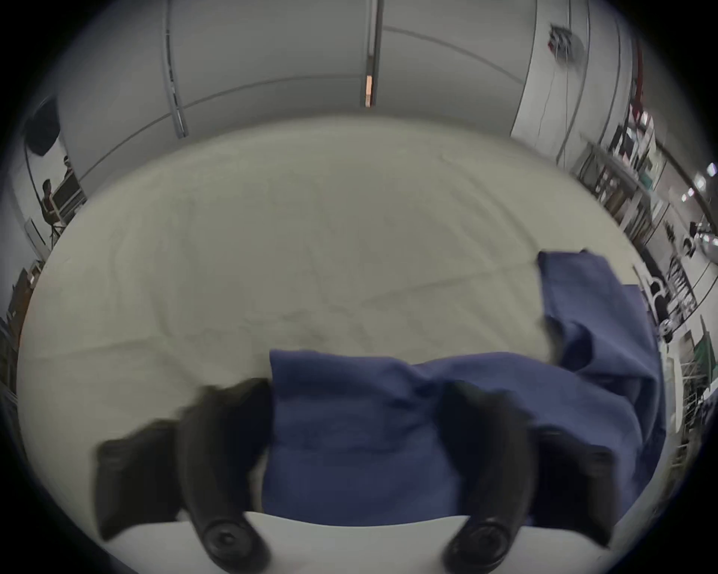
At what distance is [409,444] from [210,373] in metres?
0.102

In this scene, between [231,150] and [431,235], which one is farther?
[231,150]

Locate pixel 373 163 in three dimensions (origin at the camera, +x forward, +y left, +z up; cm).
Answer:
(22.1, -1.6, 14.5)

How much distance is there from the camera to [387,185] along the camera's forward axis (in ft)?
0.639

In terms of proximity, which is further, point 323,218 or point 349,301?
point 323,218

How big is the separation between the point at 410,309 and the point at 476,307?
0.155 feet

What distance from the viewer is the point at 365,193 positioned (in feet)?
0.595

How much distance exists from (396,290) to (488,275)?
0.077m

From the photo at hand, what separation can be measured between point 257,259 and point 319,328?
6.5cm

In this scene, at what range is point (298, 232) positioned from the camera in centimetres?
14.7

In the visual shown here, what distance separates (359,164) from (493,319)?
21.0 centimetres

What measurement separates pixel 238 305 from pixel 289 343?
0.041m

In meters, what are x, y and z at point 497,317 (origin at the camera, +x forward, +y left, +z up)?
(0.123, -0.093, -0.020)

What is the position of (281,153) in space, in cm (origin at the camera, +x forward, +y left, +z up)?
(23.3, 10.2, 17.8)

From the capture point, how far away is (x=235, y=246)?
136 mm

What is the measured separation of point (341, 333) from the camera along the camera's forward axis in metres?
0.109

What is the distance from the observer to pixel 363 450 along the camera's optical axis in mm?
70

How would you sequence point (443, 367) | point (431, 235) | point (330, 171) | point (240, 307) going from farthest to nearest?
point (330, 171) → point (431, 235) → point (240, 307) → point (443, 367)

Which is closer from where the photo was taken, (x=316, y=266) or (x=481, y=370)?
(x=481, y=370)

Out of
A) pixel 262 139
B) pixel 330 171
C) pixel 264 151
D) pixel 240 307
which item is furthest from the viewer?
pixel 262 139

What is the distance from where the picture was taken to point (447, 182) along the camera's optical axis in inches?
8.48

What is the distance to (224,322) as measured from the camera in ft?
0.344

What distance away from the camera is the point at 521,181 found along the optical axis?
278 millimetres
